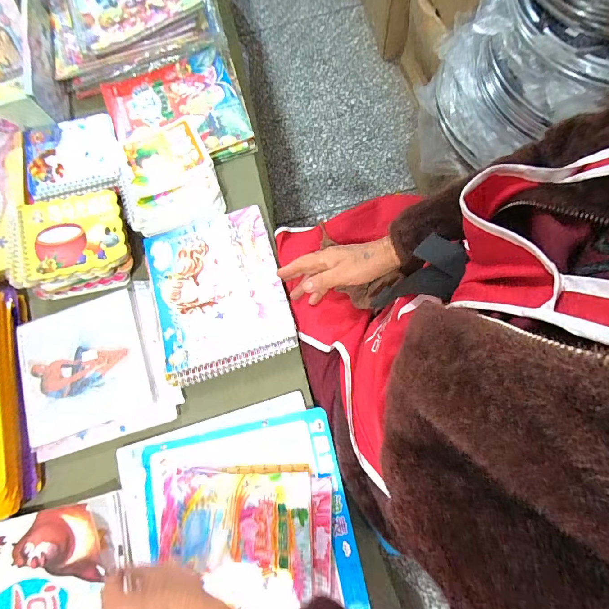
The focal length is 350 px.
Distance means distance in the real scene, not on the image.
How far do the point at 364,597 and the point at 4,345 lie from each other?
1.896ft

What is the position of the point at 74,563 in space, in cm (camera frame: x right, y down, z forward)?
(-28.3, 31.8, 43.6)

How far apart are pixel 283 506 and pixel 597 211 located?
0.427 m

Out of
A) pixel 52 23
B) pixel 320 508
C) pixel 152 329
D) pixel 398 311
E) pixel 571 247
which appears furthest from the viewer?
pixel 52 23

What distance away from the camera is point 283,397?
1.611ft

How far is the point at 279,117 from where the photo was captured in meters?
1.245

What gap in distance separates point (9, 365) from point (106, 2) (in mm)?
621

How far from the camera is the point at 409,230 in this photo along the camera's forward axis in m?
0.418

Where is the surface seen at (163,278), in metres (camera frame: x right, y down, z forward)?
(-0.213, -0.040, 0.533)

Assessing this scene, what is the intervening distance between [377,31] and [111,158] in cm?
114.9

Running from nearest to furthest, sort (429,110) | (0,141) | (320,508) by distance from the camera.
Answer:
(320,508) → (0,141) → (429,110)

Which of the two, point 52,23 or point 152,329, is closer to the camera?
point 152,329

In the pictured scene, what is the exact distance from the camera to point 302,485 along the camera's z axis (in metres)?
0.446

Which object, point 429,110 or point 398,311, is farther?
point 429,110

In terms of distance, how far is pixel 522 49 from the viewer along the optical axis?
65.1 cm

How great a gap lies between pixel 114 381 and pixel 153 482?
0.481 feet

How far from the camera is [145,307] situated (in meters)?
0.523

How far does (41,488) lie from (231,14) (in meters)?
1.524

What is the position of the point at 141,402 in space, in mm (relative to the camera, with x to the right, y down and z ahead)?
(-228, 136, 495)

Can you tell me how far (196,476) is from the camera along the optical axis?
0.442m

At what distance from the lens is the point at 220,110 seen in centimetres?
60.6

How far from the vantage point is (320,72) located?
1.263 metres

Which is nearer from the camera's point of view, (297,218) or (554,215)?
(554,215)
